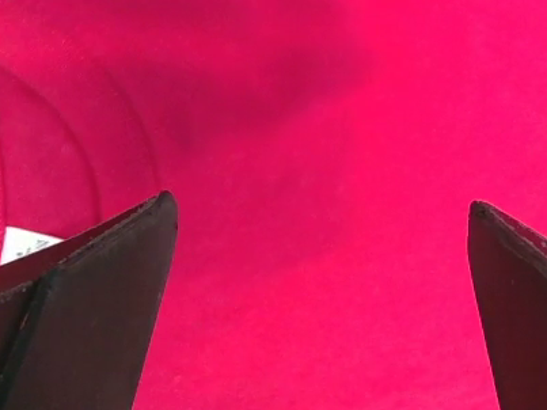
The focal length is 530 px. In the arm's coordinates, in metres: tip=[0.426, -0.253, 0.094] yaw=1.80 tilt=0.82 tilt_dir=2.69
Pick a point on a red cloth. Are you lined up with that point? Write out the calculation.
Red cloth: pixel (338, 31)
Spot straight below the gripper: (218, 146)
Offset right in the picture: about 0.055 m
Offset up in the picture: about 0.044 m
Picture right, in the arm's axes = (cos(yaw), sin(yaw)) = (cos(1.80), sin(1.80)) = (-0.227, 0.974)
Picture up, in the arm's axes = (-sin(yaw), cos(yaw)) = (-0.974, -0.227)
Move = offset right * picture right + offset up * picture up = 0.055 * (-0.227, 0.974) + 0.044 * (-0.974, -0.227) = (-0.055, 0.044) m
New position = tip + move = (0.426, -0.253) + (-0.055, 0.044) = (0.371, -0.209) m
Length of the move = sqrt((-0.055)^2 + 0.044^2) = 0.070 m
Lined up (within 0.02 m)? 0.070 >= 0.02, so no
